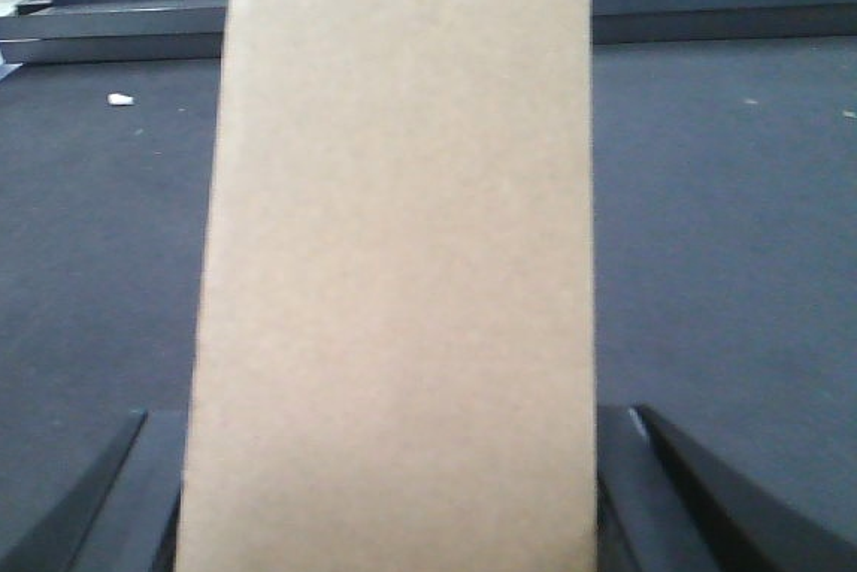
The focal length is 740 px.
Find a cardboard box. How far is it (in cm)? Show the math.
Pixel: (394, 253)
Edge pixels: (202, 280), (593, 280)
Span in pixels = 593 − 202 = 391 px
Real span ≈ 4.9 cm
Distance from the camera = focal length × real span / span in pixels = 740 × 4.9 / 391 = 9.3 cm
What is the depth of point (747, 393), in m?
0.513
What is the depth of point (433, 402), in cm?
8.9
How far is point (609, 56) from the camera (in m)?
0.960
